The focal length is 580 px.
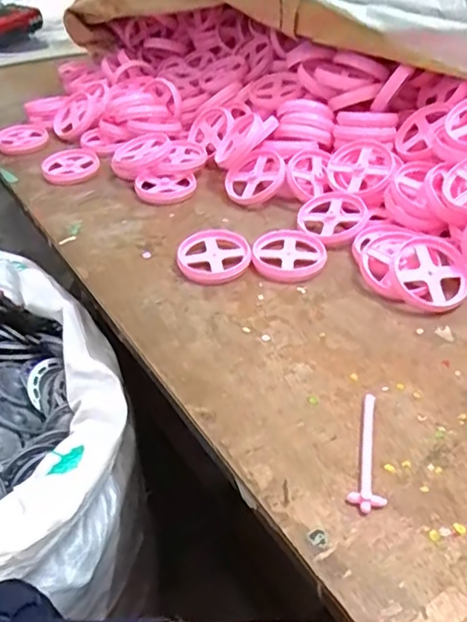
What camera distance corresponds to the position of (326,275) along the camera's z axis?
1.639 feet

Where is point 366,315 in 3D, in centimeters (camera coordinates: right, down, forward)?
(10.7, 0.4, 46.6)

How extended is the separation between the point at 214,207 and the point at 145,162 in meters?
0.104

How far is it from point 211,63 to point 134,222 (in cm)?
34.9

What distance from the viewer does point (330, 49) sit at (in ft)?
2.135

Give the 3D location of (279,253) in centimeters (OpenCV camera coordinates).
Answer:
(4.1, -5.1, 51.7)

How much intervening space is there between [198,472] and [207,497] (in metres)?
0.045

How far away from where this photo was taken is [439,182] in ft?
1.692

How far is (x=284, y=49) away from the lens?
70.4 cm

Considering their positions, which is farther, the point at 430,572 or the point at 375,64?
the point at 375,64

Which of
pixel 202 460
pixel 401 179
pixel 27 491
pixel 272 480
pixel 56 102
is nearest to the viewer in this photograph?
pixel 272 480

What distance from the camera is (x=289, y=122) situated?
0.644m

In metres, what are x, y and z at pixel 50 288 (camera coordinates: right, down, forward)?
(-0.176, -0.022, 0.549)

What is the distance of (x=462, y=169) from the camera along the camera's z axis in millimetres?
514

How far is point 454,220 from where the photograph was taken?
51.5 cm

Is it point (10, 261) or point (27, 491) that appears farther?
point (10, 261)

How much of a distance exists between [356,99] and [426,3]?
0.355 feet

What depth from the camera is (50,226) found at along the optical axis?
568mm

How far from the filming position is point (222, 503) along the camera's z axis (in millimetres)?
938

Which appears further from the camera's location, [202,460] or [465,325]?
[202,460]

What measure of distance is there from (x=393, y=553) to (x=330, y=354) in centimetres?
15.4

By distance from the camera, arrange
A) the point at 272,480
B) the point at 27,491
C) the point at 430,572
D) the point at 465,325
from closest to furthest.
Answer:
the point at 430,572, the point at 272,480, the point at 27,491, the point at 465,325

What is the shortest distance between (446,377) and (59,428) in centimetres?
31.0
